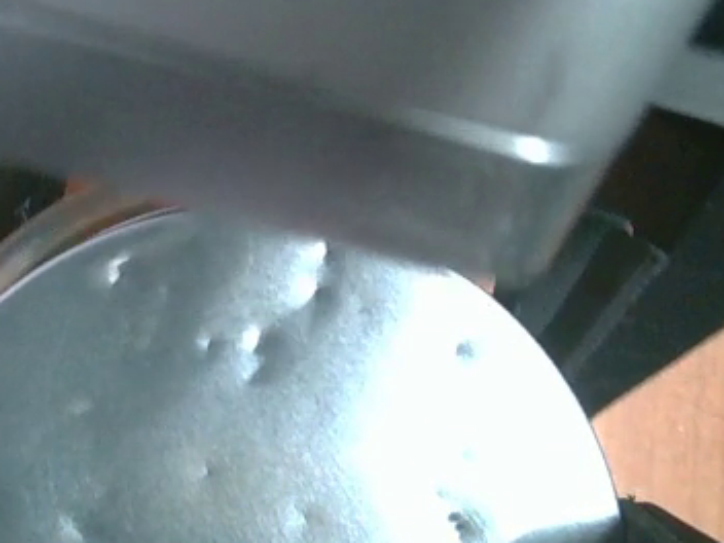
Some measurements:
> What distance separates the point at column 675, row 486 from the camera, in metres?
roughly 0.210 metres
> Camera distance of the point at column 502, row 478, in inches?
roughly 3.3 inches
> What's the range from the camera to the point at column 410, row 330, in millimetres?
roughly 85 millimetres
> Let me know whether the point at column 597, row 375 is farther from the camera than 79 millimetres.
yes
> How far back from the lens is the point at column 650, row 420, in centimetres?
roughly 21.0 centimetres
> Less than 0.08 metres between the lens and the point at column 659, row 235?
no
